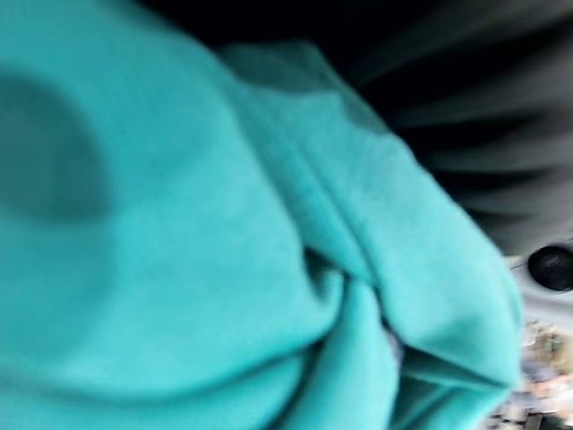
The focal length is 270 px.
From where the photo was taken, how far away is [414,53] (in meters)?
0.057

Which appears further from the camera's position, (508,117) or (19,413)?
(508,117)

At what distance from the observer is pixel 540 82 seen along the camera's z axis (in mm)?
61

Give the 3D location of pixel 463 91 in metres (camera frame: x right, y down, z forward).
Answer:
(0.038, -0.030, 0.062)

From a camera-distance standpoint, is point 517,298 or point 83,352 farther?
point 517,298

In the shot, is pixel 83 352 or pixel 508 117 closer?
pixel 83 352

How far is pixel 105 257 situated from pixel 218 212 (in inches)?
0.69

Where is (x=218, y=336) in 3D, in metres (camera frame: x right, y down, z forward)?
(-0.013, 0.020, 0.047)

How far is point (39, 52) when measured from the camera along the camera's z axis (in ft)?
0.126

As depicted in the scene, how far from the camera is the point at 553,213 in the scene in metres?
0.080

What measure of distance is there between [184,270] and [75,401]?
0.025 m

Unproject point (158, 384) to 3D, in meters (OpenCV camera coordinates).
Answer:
(-0.022, 0.026, 0.044)

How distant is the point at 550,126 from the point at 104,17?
92 mm

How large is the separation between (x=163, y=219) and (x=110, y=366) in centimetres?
2.4

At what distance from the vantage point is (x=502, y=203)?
0.078 meters

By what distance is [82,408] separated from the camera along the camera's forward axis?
0.136 feet

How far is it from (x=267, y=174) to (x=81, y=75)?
0.101ft

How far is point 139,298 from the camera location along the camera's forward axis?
0.042 meters

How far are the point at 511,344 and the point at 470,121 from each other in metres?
0.060

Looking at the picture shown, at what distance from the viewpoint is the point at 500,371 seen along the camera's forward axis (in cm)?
7.4

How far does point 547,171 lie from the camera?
7.1 cm
